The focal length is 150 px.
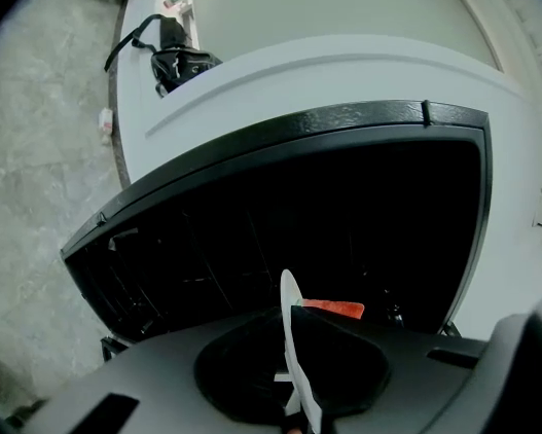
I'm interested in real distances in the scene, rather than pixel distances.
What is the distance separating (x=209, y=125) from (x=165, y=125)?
0.217 meters

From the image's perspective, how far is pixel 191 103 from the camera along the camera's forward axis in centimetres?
48.7

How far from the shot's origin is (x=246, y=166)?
0.113m

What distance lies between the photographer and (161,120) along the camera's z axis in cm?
52.1

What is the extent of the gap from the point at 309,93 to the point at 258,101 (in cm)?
16.0

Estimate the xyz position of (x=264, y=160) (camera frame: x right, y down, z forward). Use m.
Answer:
(-0.005, -0.040, 0.109)

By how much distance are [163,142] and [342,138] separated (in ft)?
2.336

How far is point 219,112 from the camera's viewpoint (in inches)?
18.92

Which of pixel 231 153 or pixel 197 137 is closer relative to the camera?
pixel 231 153

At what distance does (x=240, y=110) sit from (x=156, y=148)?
0.388 m

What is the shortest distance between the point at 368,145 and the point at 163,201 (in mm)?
178

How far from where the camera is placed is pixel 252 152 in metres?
0.109

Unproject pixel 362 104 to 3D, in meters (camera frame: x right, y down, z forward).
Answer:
(0.060, -0.079, 0.084)

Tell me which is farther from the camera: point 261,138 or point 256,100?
point 256,100

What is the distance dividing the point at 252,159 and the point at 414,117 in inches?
4.92

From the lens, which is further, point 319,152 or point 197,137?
point 197,137

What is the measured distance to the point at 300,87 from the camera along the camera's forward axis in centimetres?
41.0

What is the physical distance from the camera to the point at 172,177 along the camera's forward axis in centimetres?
12.6

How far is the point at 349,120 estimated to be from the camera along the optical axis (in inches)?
3.50

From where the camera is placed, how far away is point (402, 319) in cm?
18.7

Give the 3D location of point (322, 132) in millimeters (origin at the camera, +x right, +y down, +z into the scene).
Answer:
(33, -58, 95)
